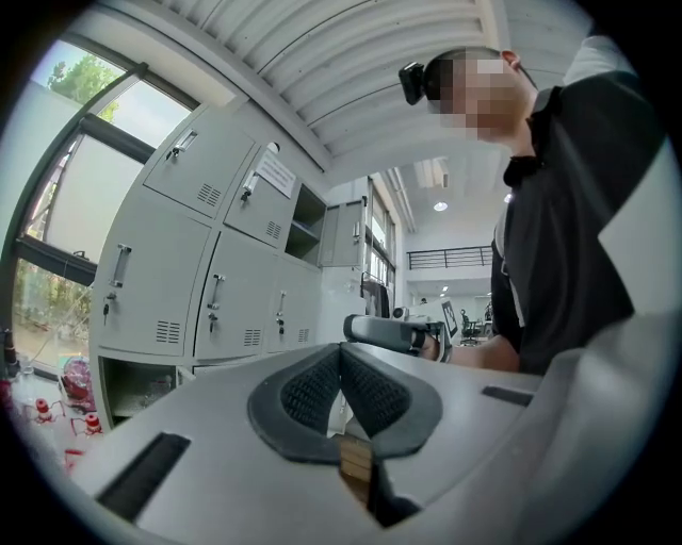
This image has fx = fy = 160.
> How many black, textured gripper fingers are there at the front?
There are two black gripper fingers.
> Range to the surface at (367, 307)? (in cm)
237.0 centimetres
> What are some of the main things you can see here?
There are grey lockers, large windows, a person in a dark top and a railing in the background.
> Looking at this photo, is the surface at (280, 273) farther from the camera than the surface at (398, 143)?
nope
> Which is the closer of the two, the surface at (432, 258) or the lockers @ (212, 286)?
the lockers @ (212, 286)
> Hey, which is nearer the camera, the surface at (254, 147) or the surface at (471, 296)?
the surface at (254, 147)
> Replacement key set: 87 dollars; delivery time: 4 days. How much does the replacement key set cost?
The replacement key set costs 87 dollars.
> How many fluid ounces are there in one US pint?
There are 16 US fluid ounces in one US pint.
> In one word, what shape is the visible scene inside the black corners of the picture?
Round
